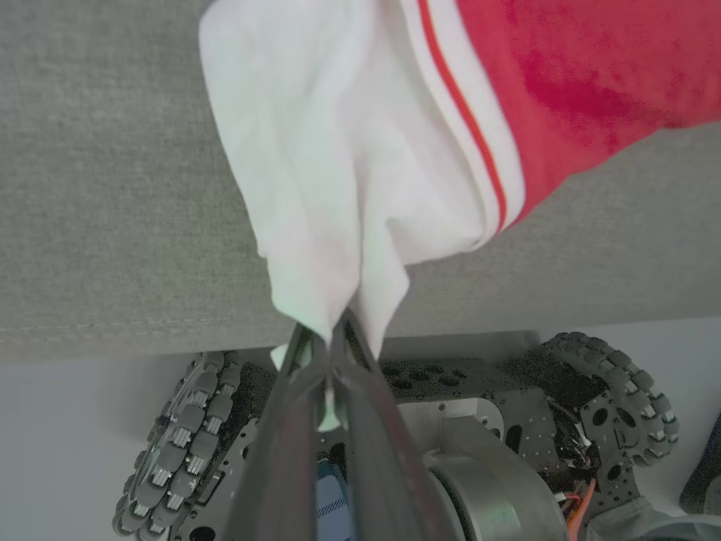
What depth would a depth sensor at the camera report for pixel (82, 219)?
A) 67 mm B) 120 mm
B
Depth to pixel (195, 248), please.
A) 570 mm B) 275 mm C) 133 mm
C
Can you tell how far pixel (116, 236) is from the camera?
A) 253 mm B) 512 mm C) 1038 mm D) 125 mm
D
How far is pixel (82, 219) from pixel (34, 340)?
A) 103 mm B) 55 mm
B
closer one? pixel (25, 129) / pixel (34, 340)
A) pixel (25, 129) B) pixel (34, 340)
A
